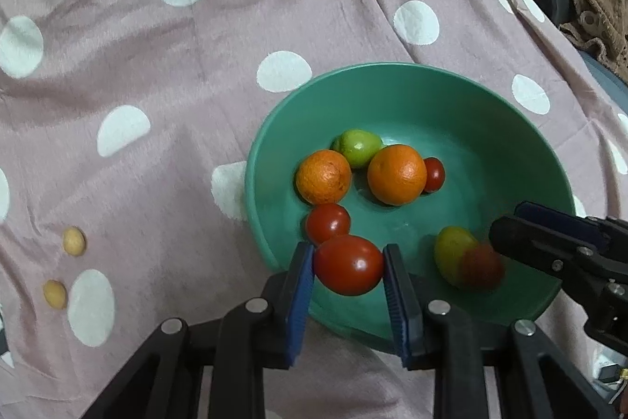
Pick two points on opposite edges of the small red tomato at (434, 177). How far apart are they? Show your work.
Physical size ≈ 2.8 cm
Endpoints: (434, 191), (435, 157)
Size in the image = √((435 - 434)² + (191 - 157)²) = 34 px
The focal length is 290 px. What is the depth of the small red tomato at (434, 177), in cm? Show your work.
Distance from the camera = focal length × physical size / size in the image = 290 × 2.8 / 34 = 23.9 cm
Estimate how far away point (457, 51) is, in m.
0.354
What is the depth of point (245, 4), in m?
0.286
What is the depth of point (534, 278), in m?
0.136
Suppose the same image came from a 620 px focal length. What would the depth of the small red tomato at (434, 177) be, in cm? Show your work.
Distance from the camera = focal length × physical size / size in the image = 620 × 2.8 / 34 = 51.1 cm
